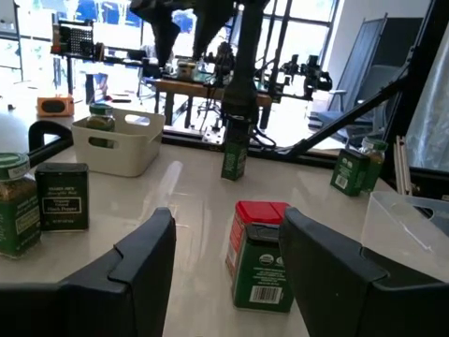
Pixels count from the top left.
Would pushing the red lid located at x=263, y=212 to the right, as seen from the camera, move it toward the green-lidded jar located at x=5, y=186?
Answer: No
If I'm looking into the lens and want the red lid located at x=263, y=212 moved next to the green-lidded jar located at x=5, y=186, do I move it to my right or left?
Answer: Right
